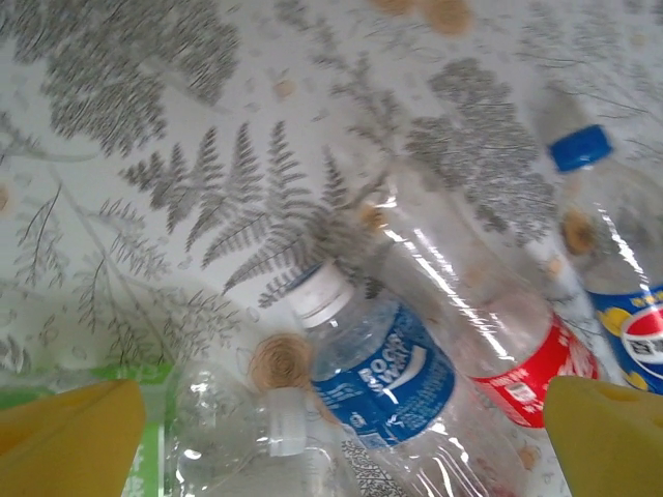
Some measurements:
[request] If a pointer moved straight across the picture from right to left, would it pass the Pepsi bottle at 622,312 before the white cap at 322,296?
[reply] yes
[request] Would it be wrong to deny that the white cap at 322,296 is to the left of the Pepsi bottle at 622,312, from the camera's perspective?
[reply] yes
